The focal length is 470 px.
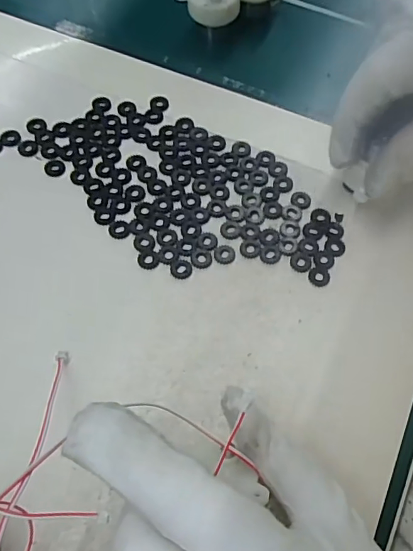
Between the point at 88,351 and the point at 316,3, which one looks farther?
the point at 316,3

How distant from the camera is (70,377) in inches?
8.44

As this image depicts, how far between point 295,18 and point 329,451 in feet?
0.94

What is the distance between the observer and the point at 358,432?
0.646 ft

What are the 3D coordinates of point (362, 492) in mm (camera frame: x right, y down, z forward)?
(64, 90, 182)

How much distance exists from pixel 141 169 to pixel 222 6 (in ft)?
0.38

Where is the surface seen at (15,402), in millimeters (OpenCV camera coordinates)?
(-84, 57, 212)

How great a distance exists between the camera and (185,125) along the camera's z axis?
0.29 metres

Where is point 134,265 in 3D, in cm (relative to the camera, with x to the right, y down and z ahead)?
(-3.5, -0.4, 24.2)

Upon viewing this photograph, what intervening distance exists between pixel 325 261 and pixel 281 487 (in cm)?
12.0

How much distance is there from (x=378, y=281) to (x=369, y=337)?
32 millimetres

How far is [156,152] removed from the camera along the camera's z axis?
0.28 metres

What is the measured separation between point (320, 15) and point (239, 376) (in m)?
0.26

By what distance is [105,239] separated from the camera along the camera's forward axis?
251 millimetres

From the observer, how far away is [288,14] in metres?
0.34

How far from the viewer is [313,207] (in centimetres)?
25.6

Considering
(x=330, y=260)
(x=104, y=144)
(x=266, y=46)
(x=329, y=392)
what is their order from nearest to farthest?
(x=329, y=392) → (x=330, y=260) → (x=104, y=144) → (x=266, y=46)

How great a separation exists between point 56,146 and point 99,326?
0.368 feet

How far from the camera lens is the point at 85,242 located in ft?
0.82

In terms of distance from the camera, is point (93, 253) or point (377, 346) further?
point (93, 253)

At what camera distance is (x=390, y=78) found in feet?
0.67

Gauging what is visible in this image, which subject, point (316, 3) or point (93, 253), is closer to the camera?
point (93, 253)

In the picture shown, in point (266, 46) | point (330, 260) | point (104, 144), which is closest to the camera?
point (330, 260)
